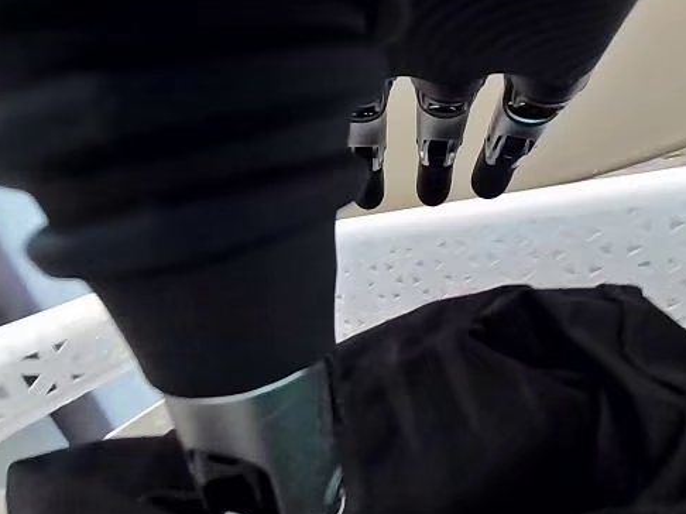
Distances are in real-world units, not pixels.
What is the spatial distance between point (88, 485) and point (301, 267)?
0.066 meters

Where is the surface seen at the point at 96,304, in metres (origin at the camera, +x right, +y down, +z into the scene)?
(-0.089, 0.017, 0.160)

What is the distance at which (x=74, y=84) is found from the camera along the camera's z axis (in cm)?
4.3

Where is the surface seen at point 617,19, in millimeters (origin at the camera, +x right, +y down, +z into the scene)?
(43, -37, 68)

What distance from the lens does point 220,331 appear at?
0.060 meters

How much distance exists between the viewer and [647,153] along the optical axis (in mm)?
168

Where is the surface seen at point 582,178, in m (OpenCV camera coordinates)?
(0.102, -0.033, 0.182)

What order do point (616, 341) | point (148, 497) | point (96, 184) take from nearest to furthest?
point (96, 184) → point (148, 497) → point (616, 341)

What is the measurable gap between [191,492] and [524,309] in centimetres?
11.6

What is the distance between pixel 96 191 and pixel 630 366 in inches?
5.66

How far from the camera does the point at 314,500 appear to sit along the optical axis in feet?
0.231

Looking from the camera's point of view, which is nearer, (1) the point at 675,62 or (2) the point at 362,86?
(2) the point at 362,86

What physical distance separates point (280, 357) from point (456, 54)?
0.055 m

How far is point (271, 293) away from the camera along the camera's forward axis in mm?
61

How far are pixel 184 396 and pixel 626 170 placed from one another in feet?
0.612

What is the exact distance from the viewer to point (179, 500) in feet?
0.267

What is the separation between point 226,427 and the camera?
6.3 cm

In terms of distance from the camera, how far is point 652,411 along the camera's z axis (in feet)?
0.380

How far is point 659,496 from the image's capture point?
4.05 inches

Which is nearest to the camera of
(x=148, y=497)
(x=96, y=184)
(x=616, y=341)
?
(x=96, y=184)

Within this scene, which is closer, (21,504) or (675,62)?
(21,504)

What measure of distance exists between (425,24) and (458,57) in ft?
0.034

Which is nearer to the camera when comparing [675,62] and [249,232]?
[249,232]
